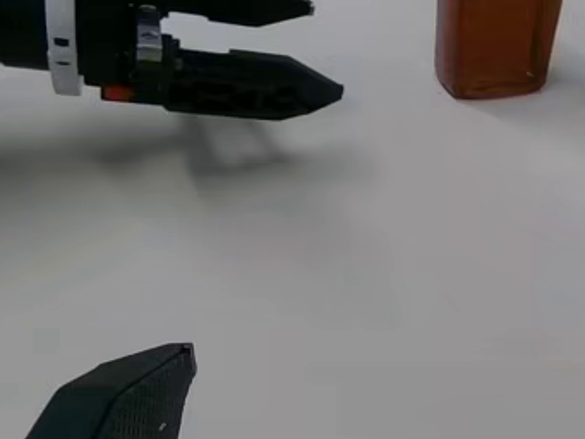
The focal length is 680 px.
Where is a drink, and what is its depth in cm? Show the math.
Position in the image: (496, 26)
Edge pixels: (438, 34), (553, 39)
Span in pixels = sqrt((553 - 438)^2 + (39 - 34)^2) = 115 px
Real span ≈ 5.7 cm
Depth = focal length * real span / span in pixels = 680 * 5.7 / 115 = 33.7 cm
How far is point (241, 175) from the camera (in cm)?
29.8
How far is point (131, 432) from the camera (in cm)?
7.7
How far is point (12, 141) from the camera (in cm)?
32.6
